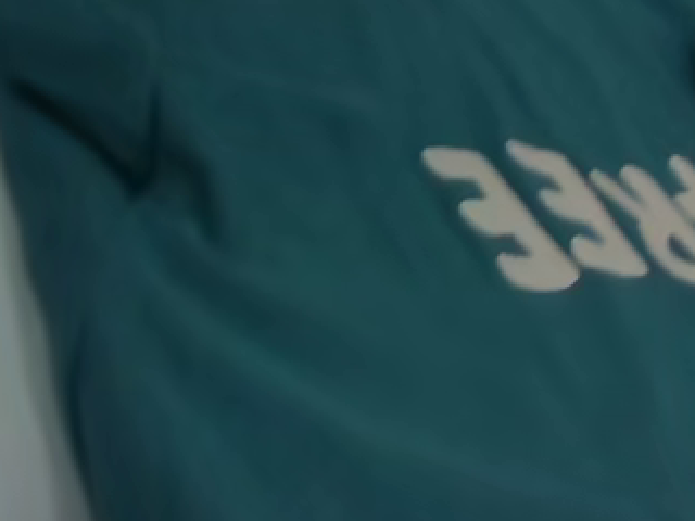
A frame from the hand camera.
Between the shirt at <402, 465> and the point at <105, 435>, the nearer to the camera turns out to be the point at <105, 435>.
In this image, the depth of the point at <437, 376> is roughly 31.0 cm.
The point at <5, 7> appears at a camera distance of 28.5 cm.
Measured from the camera, the point at <33, 159> is 28.1 cm away.
